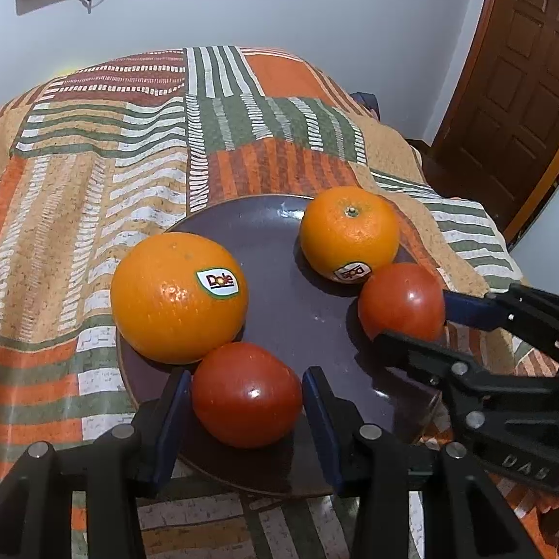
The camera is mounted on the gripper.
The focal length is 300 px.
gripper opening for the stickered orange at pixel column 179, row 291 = 62 millimetres
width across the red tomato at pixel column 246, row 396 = 46 millimetres
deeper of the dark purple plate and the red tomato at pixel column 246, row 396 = the dark purple plate
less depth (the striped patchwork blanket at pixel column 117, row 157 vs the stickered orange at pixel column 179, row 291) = the stickered orange
